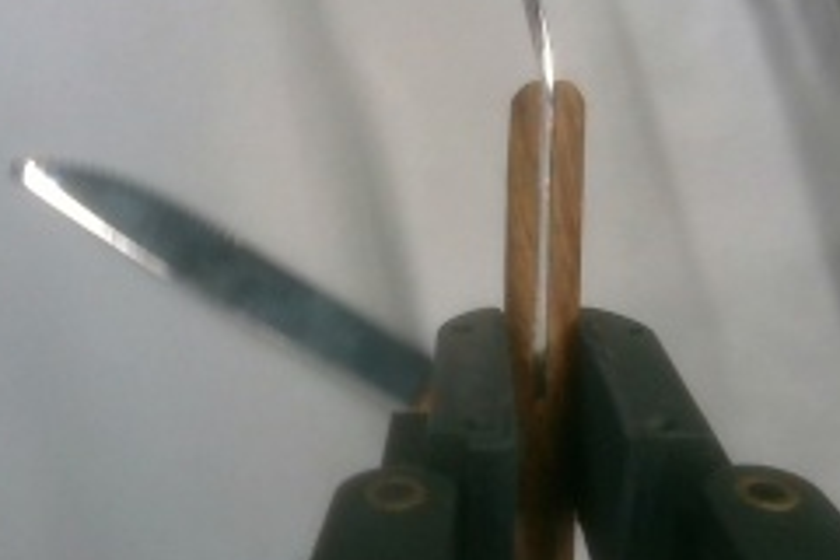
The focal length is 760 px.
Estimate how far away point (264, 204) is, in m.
0.178
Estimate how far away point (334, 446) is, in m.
0.167
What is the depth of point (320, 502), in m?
0.165
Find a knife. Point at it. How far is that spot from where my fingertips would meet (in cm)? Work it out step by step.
Where the fingertips would meet: pixel (531, 363), depth ≈ 11.2 cm
Knife: pixel (190, 253), depth ≈ 17.2 cm
Forward = object depth − fingertip depth = 17.2 − 11.2 = 6.0 cm
Right of the fingertips ≈ -7.2 cm
Down from the fingertips ≈ -2.1 cm
Straight-line distance = √(forward² + right² + down²) = √(6.0² + (-7.2)² + (-2.1)²) = 9.6 cm
